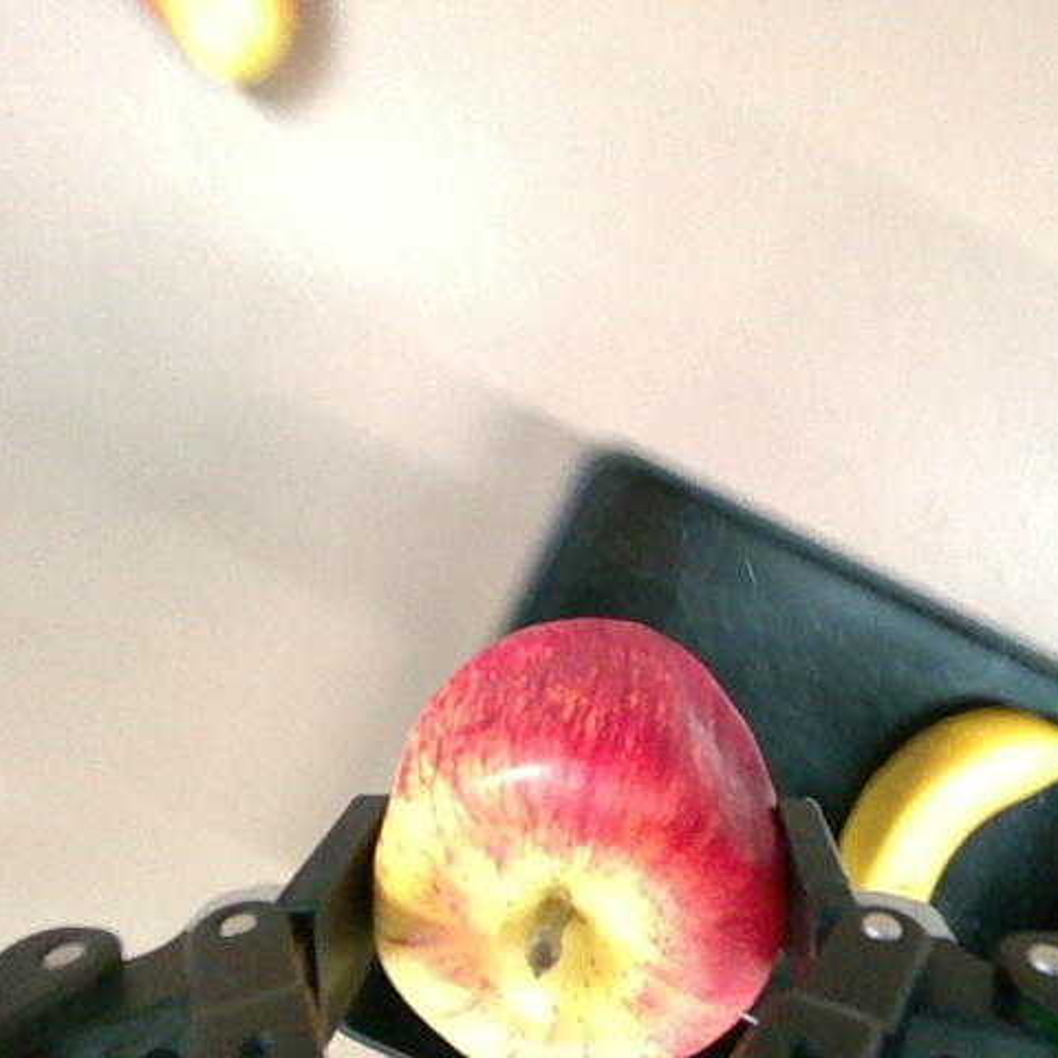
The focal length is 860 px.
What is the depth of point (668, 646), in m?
0.163
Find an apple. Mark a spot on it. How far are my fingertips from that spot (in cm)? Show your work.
Where the fingertips would meet: at (583, 861), depth: about 16.4 cm
Apple: at (578, 854), depth: about 12.7 cm
Ahead = object depth - fingertip depth = 12.7 - 16.4 = -3.7 cm
Right of the fingertips: about 0.2 cm
Down from the fingertips: about -1.5 cm
Straight-line distance = sqrt(ahead^2 + right^2 + down^2) = sqrt((-3.7)^2 + 0.2^2 + (-1.5)^2) = 4.0 cm
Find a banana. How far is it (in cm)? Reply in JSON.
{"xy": [986, 759], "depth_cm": 35.5}
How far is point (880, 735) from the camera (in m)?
0.391
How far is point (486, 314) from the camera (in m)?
0.372
